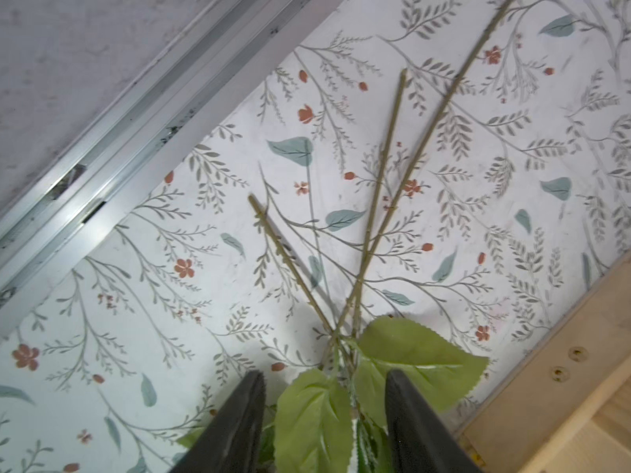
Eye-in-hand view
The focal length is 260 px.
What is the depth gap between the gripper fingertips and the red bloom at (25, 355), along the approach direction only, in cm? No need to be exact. It's 7 cm.
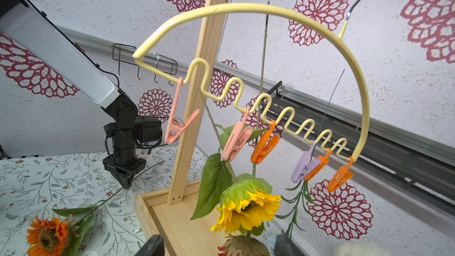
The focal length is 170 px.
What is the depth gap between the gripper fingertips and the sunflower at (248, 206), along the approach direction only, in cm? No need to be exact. It's 9 cm.
